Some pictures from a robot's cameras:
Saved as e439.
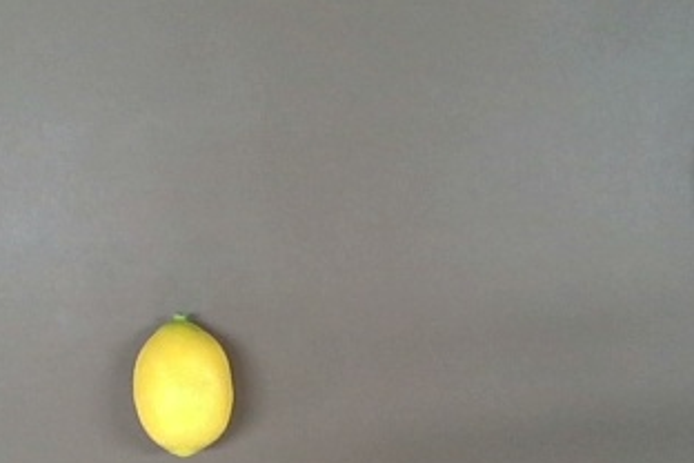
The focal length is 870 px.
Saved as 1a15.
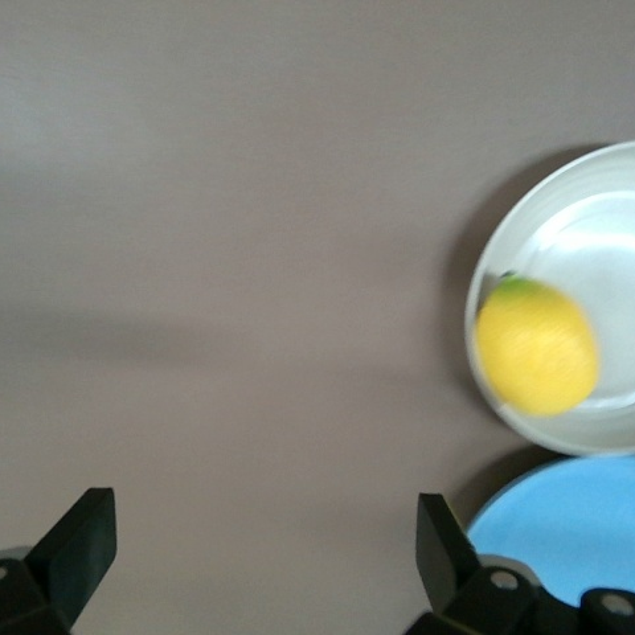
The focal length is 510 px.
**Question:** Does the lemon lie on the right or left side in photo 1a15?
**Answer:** Right.

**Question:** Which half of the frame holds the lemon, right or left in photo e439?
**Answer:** Left.

